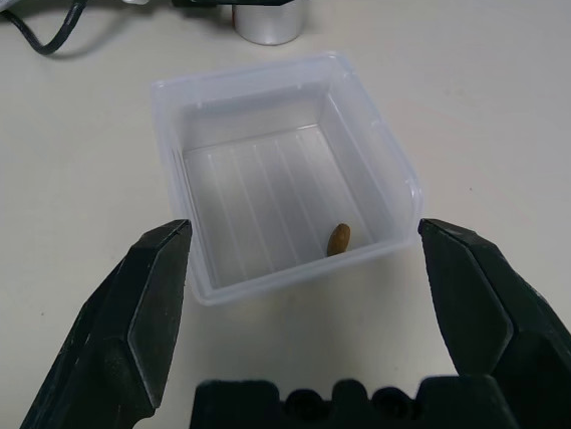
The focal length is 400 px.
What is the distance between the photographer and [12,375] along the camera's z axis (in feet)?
0.544

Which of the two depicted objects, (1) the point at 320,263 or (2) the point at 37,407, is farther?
(1) the point at 320,263

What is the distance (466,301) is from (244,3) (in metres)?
0.238

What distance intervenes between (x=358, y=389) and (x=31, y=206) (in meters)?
0.210

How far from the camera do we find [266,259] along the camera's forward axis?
19.6cm

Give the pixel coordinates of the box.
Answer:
[285, 171]

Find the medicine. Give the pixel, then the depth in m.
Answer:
(339, 237), 0.198 m

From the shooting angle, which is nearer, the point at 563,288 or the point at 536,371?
the point at 536,371

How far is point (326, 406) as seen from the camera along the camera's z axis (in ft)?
0.200

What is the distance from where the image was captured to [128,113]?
0.798ft

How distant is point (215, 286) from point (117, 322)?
0.110m

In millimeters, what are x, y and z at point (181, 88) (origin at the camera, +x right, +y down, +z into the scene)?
(-53, -64, 198)

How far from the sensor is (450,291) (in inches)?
4.10

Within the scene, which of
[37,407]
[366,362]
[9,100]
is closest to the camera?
[37,407]

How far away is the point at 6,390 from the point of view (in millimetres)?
163

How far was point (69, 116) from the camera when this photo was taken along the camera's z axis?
0.790ft

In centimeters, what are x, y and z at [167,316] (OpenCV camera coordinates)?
(-3.0, 2.6, 9.9)

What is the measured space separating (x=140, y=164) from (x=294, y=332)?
0.416 ft

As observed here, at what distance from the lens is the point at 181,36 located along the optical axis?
0.926 ft
